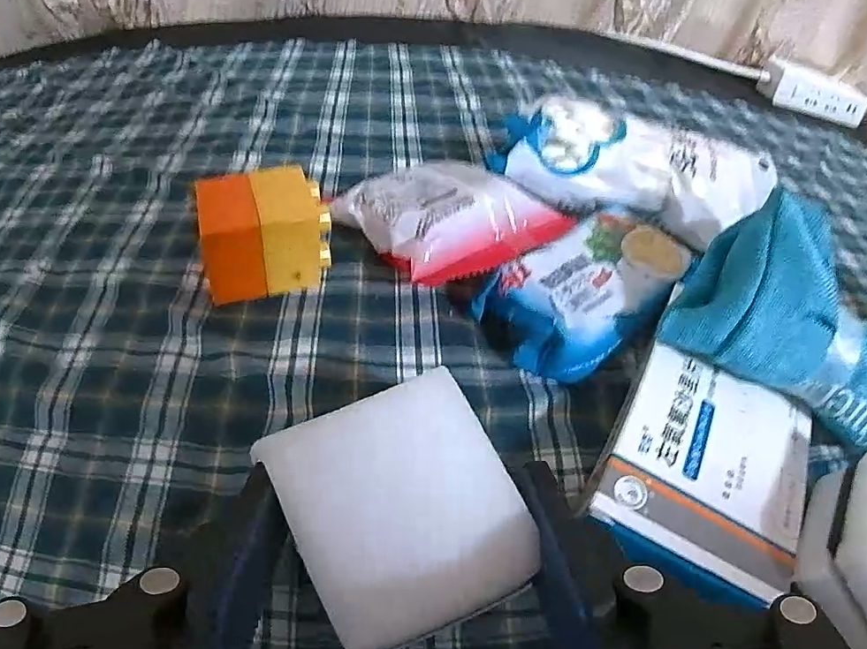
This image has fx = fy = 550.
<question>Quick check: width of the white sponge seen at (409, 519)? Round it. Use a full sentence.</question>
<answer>The true width of the white sponge seen at (409, 519) is 4 cm.</answer>
